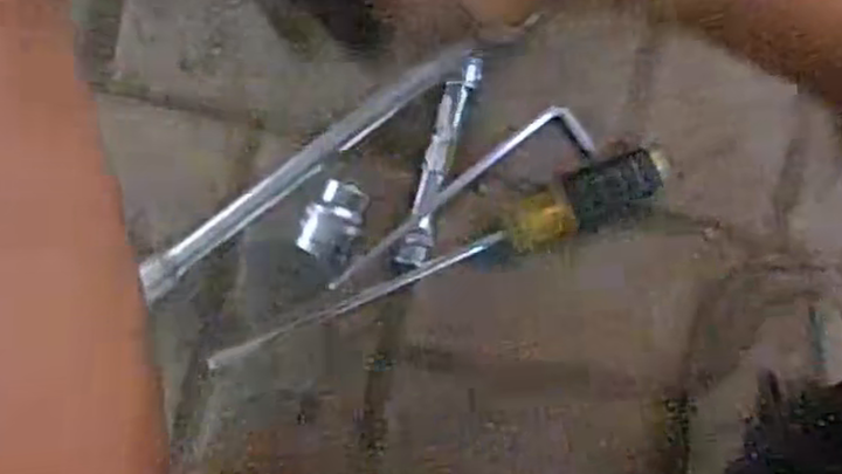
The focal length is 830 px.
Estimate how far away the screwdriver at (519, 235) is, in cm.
48.6
